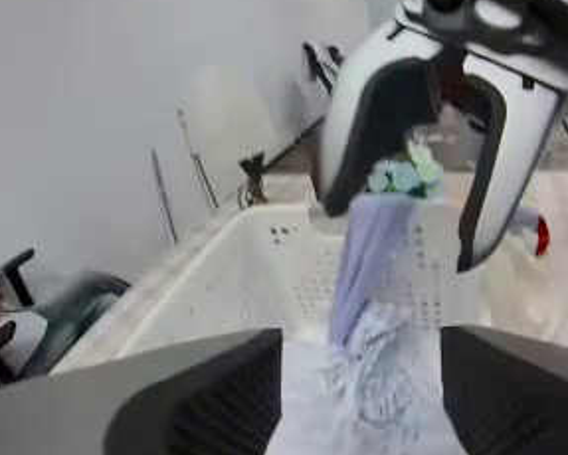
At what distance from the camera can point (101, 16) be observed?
138.6 cm

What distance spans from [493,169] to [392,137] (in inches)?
2.94

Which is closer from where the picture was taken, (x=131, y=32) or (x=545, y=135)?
(x=545, y=135)

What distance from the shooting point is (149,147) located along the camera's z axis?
1795 millimetres

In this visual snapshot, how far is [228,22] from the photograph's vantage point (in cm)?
211.0

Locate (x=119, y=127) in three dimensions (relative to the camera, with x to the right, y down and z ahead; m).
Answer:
(-0.969, -0.546, 1.622)

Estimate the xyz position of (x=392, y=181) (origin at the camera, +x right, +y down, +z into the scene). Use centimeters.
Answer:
(16.6, -7.0, 43.2)

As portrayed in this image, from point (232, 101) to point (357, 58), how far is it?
0.429 m

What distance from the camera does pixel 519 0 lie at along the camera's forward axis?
0.248 feet

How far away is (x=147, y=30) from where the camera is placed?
162.9cm

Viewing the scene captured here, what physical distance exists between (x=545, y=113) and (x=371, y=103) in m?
0.080

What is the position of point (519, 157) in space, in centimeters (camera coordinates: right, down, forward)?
(9.0, -2.6, 9.1)

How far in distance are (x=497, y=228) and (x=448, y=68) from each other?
8.4cm

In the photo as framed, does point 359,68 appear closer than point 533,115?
No

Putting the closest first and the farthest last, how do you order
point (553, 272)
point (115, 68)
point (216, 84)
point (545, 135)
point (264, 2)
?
point (545, 135)
point (553, 272)
point (216, 84)
point (115, 68)
point (264, 2)

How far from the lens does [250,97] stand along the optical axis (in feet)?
1.728

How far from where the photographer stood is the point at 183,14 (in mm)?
1792

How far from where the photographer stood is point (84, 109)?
1436 mm

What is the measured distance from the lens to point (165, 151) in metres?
1.888

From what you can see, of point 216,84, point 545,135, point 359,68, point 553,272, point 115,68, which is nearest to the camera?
point 545,135

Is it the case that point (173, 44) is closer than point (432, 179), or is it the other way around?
point (432, 179)

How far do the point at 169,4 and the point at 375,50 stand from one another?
7.463 feet

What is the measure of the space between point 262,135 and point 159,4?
187.2cm
